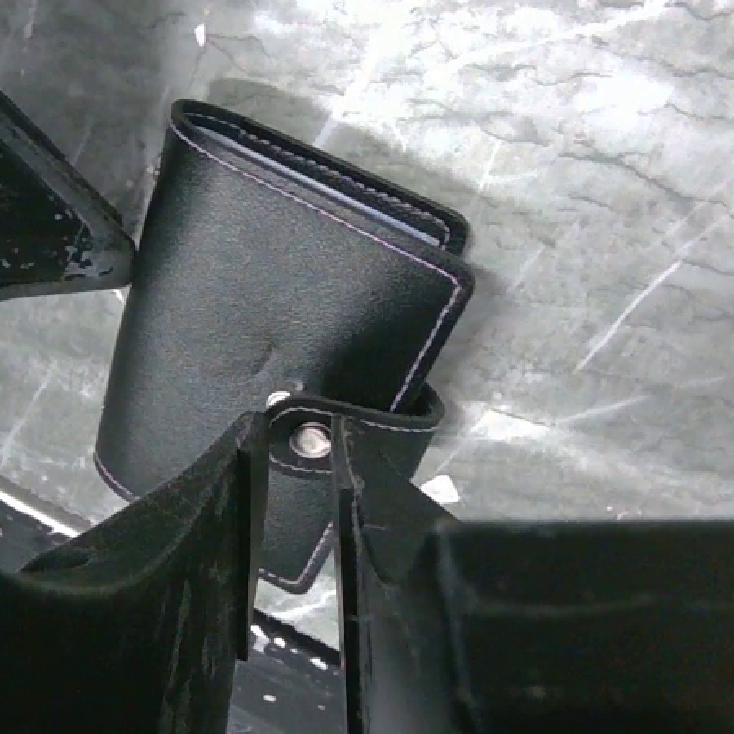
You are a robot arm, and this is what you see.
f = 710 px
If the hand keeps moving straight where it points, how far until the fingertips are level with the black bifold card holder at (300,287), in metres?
About 0.025 metres
